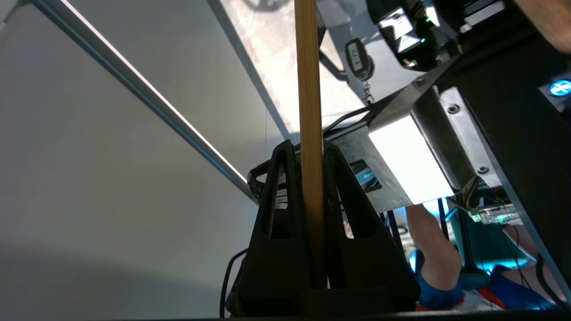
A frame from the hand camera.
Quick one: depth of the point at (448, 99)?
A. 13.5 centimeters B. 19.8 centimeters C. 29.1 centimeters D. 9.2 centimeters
C
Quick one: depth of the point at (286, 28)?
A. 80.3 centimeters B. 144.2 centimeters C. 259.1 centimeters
A
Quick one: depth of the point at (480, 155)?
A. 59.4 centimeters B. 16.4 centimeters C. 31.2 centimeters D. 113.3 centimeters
C
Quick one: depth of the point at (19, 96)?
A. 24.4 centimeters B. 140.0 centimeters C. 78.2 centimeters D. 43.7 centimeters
A
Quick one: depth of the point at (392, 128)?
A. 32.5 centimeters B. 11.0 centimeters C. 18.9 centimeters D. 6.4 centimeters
A
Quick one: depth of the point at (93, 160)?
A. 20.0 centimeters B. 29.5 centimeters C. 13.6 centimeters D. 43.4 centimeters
B
